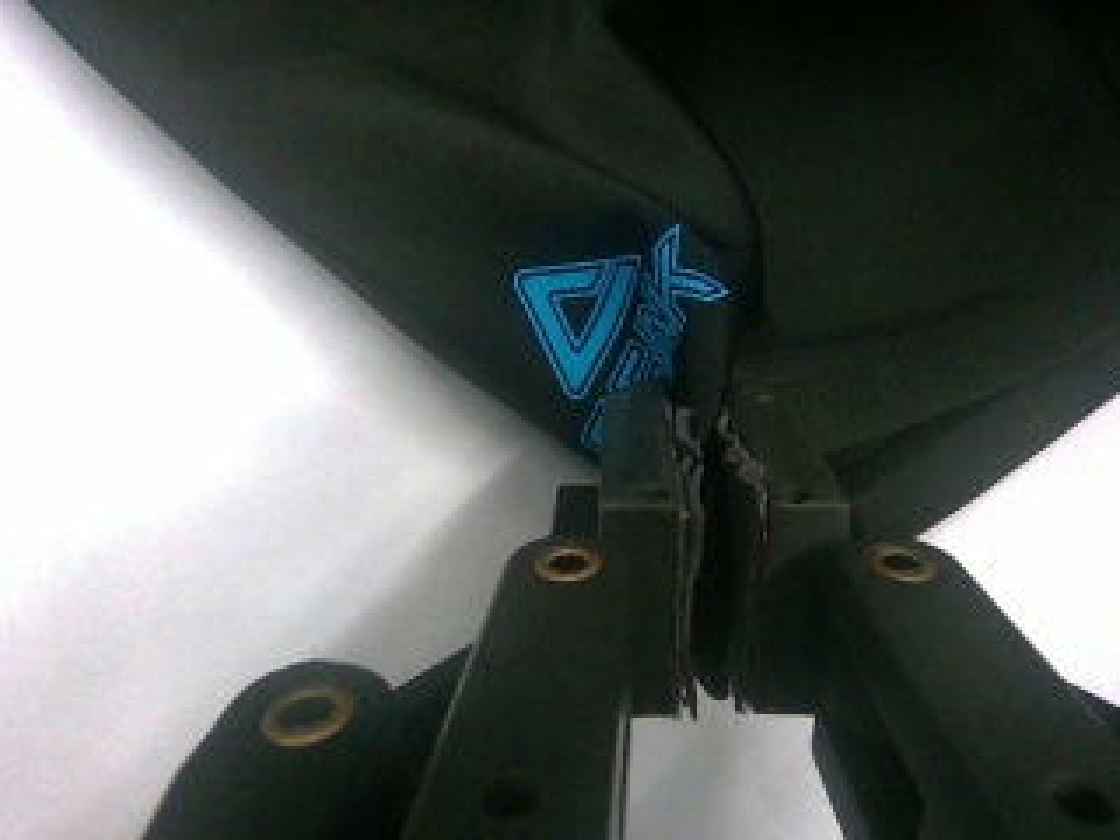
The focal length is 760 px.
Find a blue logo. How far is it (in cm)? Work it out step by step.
Position in the image: (600, 306)
Endpoints: (551, 364), (721, 289)
Size in pixels = sqrt((721 - 551)^2 + (364 - 289)^2) = 186 px
Real size: about 2.7 cm
Distance from the camera = focal length * real size / size in pixels = 760 * 2.7 / 186 = 11.0 cm
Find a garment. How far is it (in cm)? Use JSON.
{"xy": [894, 211], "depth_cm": 15.0}
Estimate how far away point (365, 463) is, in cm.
12.2
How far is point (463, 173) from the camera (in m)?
0.121
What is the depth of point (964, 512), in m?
0.131
